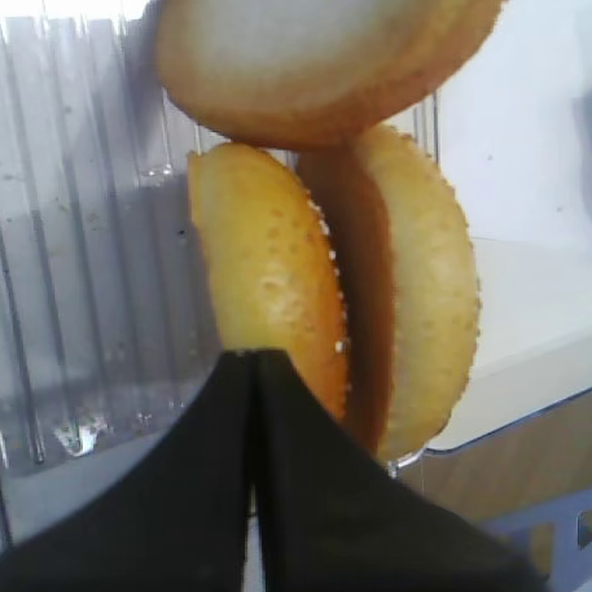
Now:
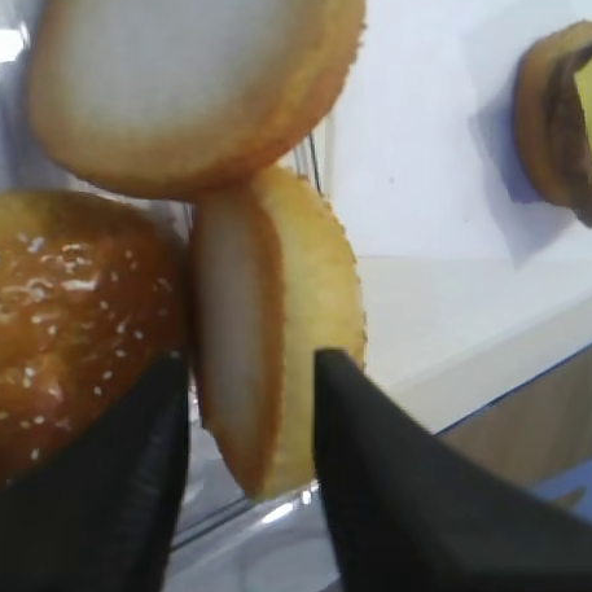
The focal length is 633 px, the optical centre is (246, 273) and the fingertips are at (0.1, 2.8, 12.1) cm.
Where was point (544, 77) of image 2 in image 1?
out of view
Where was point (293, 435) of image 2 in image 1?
[406, 404]
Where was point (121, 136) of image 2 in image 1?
[246, 75]
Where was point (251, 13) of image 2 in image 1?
out of view
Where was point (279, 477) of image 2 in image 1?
[391, 443]
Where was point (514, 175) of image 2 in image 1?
out of view
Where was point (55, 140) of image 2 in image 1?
[180, 81]
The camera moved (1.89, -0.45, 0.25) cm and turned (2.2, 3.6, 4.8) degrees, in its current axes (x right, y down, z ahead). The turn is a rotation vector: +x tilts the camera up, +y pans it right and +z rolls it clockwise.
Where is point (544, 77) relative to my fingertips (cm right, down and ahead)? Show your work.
Match in image 1: out of view, so can't triangulate
Depth ≈ 30.7 cm
Right of the camera ≈ 14.3 cm
Down from the camera ≈ -9.4 cm
Offset = (right, down, depth) − fingertips = (14.3, -9.4, 30.7) − (0.1, 2.8, 12.1) = (14.2, -12.2, 18.6) cm
Between the fingers? no
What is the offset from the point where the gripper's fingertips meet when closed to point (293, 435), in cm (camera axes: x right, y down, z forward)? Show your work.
Match in image 1: (406, 404)
Lens distortion: small
With the camera's turn undone = (406, 404) rotated by (-2.2, -3.6, -4.8) degrees = (377, 415)
Shift in x = 377 − 293 = 84 px
Pixels from centre = 377 − 246 = 131 px
Depth = (focal length × move right − pixels from centre × move ahead) ÷ shift = (633 × 1.89 − 131 × 0.25) ÷ 84 = (1196.37 − 32.75) ÷ 84 = 1163.62 ÷ 84 = 13.9 cm
Right of the camera = (x − centre x) × depth ÷ focal length = (293 − 246) × 13.9 ÷ 633 = 1.0 cm
Down from the camera = (y − centre y) × depth ÷ focal length = (435 − 273) × 13.9 ÷ 633 = 3.6 cm
Offset = (right, down, depth) − fingertips = (1.0, 3.6, 13.9) − (0.1, 2.8, 12.1) = (0.9, 0.8, 1.8) cm
Between the fingers? maybe
